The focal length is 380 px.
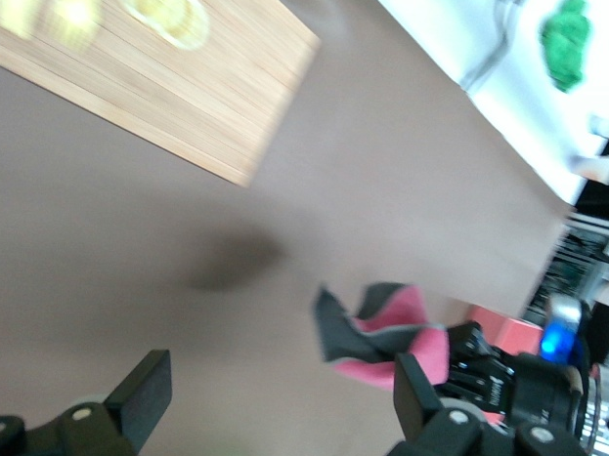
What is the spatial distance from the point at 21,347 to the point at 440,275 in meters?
0.791

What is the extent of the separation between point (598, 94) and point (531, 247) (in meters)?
0.457

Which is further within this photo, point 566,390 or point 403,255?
point 403,255

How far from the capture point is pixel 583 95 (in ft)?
3.263

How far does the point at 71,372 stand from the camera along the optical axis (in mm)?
499

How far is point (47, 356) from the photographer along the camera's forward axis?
0.477 metres

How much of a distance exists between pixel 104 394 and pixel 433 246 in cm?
67.7

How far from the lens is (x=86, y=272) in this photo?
0.473 m

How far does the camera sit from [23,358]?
463 mm

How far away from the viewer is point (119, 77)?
1.382 ft

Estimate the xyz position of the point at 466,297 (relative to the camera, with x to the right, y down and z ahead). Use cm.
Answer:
(42.4, 18.2, 98.3)

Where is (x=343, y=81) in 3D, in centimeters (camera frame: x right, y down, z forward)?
(6.1, -22.9, 59.2)

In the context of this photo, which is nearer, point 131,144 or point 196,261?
point 131,144

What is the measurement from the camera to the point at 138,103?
1.444ft

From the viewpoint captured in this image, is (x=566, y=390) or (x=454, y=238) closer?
(x=566, y=390)

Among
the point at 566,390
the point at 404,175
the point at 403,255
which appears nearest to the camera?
the point at 566,390

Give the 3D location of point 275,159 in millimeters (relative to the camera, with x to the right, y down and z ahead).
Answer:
(-44, -102, 567)

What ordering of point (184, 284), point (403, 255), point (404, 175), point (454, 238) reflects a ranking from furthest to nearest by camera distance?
point (454, 238)
point (403, 255)
point (404, 175)
point (184, 284)

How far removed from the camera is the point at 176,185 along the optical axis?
0.502m

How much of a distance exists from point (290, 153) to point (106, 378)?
0.417 m

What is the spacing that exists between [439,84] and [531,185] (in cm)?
47.7

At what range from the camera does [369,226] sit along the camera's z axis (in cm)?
71.6

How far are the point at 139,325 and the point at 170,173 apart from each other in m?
0.219
